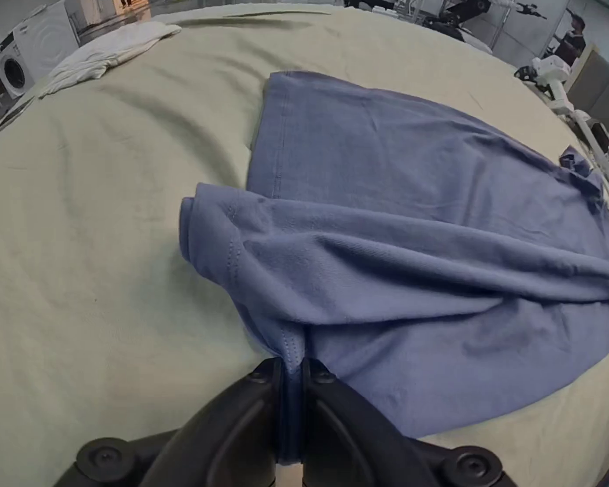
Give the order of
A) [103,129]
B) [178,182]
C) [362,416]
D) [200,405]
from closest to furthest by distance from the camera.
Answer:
[362,416], [200,405], [178,182], [103,129]

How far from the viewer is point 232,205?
0.361ft

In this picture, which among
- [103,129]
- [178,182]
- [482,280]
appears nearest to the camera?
[482,280]

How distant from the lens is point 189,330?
0.372 feet

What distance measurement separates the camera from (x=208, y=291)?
0.406 ft

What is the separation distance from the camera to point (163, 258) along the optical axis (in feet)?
0.425

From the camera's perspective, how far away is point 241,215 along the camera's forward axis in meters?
0.111

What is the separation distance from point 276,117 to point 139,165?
0.382ft

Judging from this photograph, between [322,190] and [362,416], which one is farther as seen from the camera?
[322,190]

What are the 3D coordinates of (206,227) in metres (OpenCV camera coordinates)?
(-0.042, -0.007, 0.101)

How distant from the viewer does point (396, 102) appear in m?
0.225

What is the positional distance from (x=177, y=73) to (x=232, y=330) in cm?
30.4

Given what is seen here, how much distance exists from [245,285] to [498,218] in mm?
202

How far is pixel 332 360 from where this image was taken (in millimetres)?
110

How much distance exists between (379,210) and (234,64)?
0.252 meters

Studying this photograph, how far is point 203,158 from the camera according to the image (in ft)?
0.543

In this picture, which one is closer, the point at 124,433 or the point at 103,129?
the point at 124,433

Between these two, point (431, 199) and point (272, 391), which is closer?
point (272, 391)

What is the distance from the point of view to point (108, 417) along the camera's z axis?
0.274 feet

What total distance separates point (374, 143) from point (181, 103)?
0.182m

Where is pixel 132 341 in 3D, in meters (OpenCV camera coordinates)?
(-0.093, 0.052, 0.106)

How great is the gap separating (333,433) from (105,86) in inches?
17.47

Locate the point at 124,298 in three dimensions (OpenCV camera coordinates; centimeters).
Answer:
(-10.3, 3.0, 11.6)
